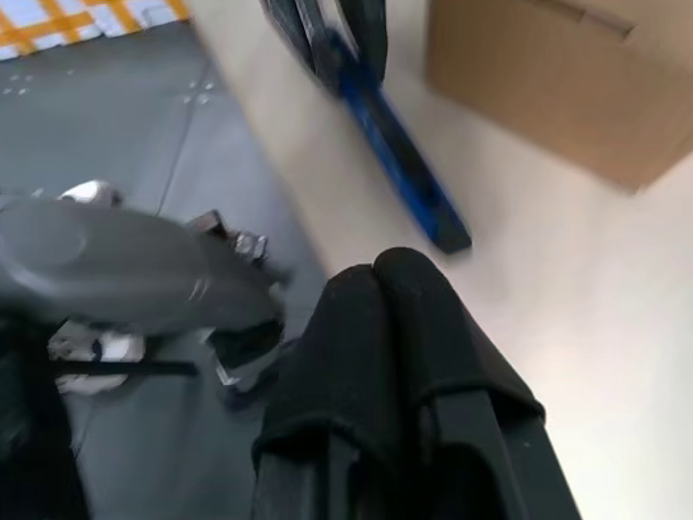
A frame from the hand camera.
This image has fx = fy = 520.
<question>Next: point 37,349 or point 303,195, which is closer to the camera?
(1) point 303,195
(2) point 37,349</question>
<answer>1</answer>
<question>Next: point 176,252 or point 418,336, which is closer to the camera?
(1) point 418,336
(2) point 176,252</question>
<answer>1</answer>
<question>Next: point 347,117 or point 612,451, which is closer to the camera?
(1) point 347,117
(2) point 612,451</question>
<answer>2</answer>
<question>Could you work out the distance between point 612,451 and point 546,152?
(1) 2.4 inches
(2) 1.3 inches
(3) 4.4 inches</question>
<answer>3</answer>
<question>How far off is point 303,195 from point 418,336?
(1) 1.4 inches
(2) 12.6 inches
(3) 3.0 inches
(4) 6.1 inches</question>
<answer>4</answer>
